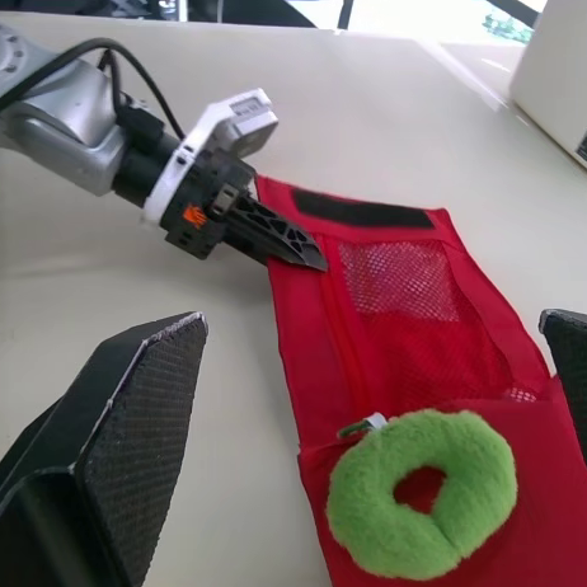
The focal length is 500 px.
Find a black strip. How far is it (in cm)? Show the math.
Position in the image: (314, 205)
Opposite edges: (295, 202), (433, 225)
Span in pixels = sqrt((433 - 295)^2 + (225 - 202)^2) = 140 px
Real span ≈ 11.6 cm
Depth = focal length * real span / span in pixels = 500 * 11.6 / 140 = 41.4 cm
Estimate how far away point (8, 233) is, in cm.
33.3
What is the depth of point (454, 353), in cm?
32.3
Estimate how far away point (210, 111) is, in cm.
31.7
